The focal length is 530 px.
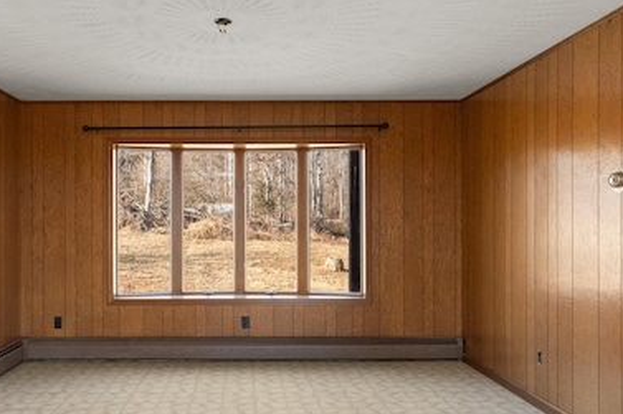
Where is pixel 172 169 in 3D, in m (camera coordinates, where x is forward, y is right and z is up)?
(5.18, -1.40, 0.38)

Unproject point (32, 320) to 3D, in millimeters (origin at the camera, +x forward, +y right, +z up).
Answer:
(4775, -2705, -1099)

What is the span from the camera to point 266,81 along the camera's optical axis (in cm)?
446

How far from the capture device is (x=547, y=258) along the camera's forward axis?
151 inches

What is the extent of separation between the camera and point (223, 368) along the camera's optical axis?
464 centimetres

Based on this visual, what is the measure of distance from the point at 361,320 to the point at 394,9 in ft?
9.99

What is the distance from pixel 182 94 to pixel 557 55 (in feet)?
9.70

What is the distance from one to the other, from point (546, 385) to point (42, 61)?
423 centimetres

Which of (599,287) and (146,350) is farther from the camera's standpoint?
(146,350)

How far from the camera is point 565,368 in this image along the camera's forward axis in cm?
357

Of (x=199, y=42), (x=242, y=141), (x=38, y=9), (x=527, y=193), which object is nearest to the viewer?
(x=38, y=9)

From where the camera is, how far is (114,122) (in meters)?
5.00

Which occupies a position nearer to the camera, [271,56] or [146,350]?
[271,56]

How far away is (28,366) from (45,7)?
10.6ft

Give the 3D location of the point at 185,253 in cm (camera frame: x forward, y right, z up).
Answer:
(520, -128, -47)

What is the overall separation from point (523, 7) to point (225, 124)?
2797mm

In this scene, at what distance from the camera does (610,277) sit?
3202 millimetres

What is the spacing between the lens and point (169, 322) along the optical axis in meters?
4.97

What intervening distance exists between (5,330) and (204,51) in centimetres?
308

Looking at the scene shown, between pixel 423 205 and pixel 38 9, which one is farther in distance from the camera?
pixel 423 205

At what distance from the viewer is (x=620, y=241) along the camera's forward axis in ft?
10.3

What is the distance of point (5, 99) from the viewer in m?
4.59

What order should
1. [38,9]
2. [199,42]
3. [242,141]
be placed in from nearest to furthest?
1. [38,9]
2. [199,42]
3. [242,141]
